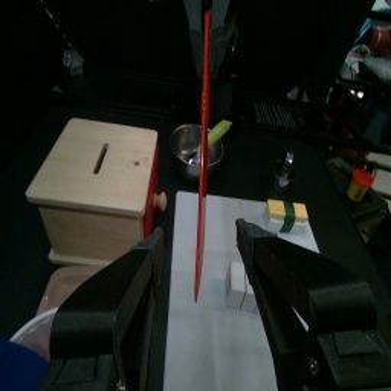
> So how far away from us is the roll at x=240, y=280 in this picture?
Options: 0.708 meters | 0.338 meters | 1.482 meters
0.338 meters
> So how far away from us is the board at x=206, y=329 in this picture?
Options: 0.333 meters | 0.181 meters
0.333 meters
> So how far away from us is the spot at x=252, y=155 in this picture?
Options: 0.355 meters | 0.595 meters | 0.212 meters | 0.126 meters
0.595 meters
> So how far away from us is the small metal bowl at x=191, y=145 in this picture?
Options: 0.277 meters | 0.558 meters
0.558 meters
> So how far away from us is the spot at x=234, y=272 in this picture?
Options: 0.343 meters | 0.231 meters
0.343 meters
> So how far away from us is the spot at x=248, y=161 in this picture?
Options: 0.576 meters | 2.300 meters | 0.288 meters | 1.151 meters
0.576 meters
